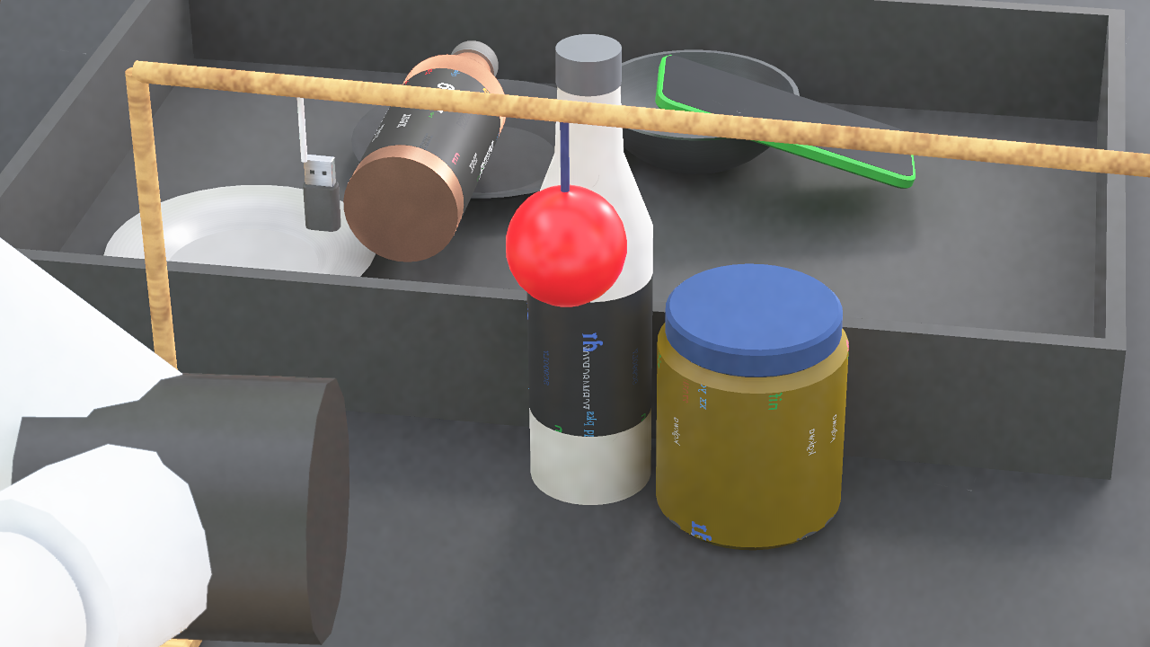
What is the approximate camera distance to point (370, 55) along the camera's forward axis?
1700 millimetres

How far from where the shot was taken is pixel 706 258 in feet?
4.897

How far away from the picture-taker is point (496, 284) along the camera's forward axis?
1469 mm

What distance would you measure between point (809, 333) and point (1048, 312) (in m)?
0.273

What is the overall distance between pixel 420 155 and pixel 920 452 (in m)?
0.317

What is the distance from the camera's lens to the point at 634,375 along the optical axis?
126.2 centimetres

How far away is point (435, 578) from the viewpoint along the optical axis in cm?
124.0

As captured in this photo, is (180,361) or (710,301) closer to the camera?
(710,301)

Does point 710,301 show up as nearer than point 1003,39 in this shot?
Yes

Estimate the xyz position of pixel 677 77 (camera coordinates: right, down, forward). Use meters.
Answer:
(0.059, -0.141, 1.521)

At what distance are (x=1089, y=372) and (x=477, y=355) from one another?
0.995ft

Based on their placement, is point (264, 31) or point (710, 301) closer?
point (710, 301)

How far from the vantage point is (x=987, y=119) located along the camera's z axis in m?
1.638

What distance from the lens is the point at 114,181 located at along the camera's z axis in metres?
1.578

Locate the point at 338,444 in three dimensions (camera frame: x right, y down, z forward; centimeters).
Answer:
(-7.1, 3.6, 79.4)

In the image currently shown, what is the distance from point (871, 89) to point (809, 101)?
10.9 cm

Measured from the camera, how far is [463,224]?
5.016ft
